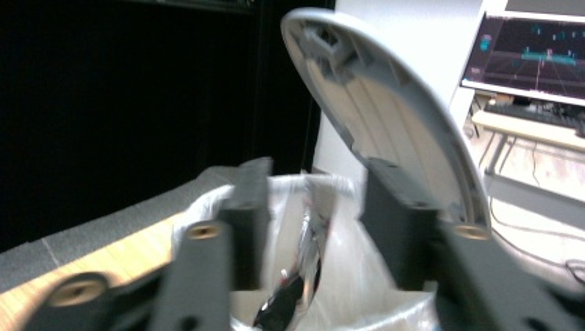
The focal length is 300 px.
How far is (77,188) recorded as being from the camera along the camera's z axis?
1.29 meters

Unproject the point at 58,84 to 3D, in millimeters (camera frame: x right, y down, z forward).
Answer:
(-857, -295, 1092)

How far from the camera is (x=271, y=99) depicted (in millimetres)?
1671

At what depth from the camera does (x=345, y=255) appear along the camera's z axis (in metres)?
0.35

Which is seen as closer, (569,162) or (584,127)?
(584,127)

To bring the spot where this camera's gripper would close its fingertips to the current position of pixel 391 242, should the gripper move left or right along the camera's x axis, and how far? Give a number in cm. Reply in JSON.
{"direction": "right", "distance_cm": 1.9}

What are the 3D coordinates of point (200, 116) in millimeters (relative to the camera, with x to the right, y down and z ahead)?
(-501, -267, 1647)

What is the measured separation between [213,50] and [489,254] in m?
1.66

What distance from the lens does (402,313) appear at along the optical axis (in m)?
0.19

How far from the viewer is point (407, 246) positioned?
7.6 cm

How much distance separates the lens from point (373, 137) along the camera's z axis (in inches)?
9.98

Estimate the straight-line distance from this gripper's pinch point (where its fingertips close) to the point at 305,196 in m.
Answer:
0.24

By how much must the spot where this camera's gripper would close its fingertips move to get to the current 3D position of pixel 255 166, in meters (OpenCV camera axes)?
(-0.022, -0.006, -0.005)

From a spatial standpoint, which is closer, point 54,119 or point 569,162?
point 54,119

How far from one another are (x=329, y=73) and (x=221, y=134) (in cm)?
166.1

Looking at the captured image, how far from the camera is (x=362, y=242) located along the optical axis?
1.095 feet

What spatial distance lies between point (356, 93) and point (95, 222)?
159.7cm

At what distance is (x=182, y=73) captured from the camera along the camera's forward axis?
1.46 m

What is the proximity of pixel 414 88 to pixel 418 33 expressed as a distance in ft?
5.08

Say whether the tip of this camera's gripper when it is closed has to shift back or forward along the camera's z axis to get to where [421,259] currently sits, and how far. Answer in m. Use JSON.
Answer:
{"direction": "back", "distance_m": 0.036}

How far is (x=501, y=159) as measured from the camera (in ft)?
5.10

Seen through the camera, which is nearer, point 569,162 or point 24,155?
point 24,155

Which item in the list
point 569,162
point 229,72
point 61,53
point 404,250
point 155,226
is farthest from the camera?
point 569,162

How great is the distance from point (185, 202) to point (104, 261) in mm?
1148

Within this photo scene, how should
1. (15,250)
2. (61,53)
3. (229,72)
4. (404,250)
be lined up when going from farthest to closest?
(229,72)
(15,250)
(61,53)
(404,250)

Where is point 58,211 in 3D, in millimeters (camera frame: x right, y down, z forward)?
(-995, 199, 1268)

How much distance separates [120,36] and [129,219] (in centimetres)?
83.7
